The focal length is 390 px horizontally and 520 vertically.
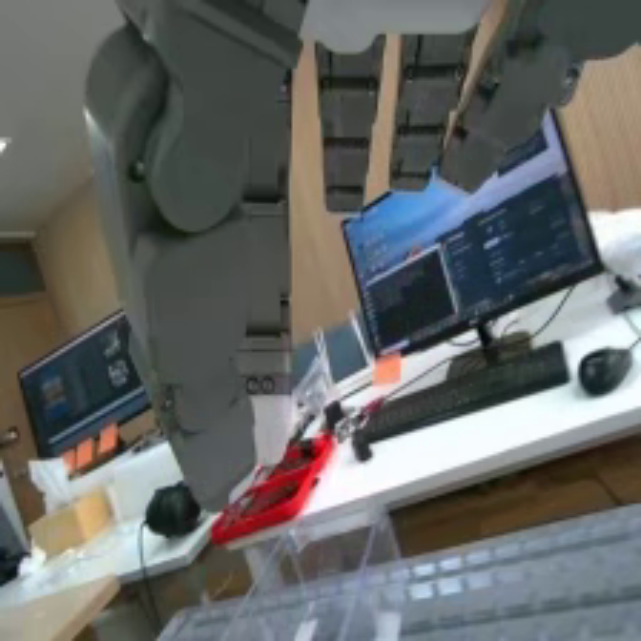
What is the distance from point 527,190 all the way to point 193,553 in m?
0.957

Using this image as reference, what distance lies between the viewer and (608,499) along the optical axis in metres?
1.481

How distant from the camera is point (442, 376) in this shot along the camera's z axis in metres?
1.025

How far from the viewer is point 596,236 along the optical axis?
2.839 feet

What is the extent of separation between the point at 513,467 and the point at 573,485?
1.309 m

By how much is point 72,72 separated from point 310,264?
2068 mm

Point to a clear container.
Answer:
(324, 562)

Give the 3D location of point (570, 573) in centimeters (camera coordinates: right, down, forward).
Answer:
(17.6, 13.7, 27.8)

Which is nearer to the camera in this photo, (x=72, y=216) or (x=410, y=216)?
(x=410, y=216)

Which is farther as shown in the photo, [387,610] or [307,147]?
[307,147]

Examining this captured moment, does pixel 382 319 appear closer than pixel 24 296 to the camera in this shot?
Yes

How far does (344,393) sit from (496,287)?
0.622 meters

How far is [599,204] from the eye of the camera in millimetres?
2147

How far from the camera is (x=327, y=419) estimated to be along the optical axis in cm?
108.5

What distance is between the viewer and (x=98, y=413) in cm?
182.8

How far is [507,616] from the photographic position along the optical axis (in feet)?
0.892

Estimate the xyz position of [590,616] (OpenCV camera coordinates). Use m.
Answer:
(0.168, 0.142, 0.246)

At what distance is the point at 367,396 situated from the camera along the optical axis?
1233 millimetres
